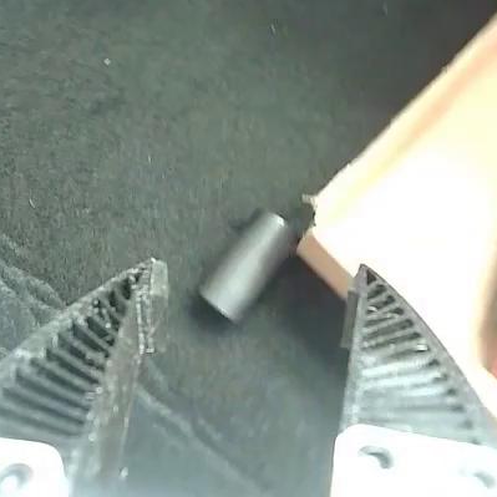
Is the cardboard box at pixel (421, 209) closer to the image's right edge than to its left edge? Yes
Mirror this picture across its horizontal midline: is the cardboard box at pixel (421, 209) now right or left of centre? Right
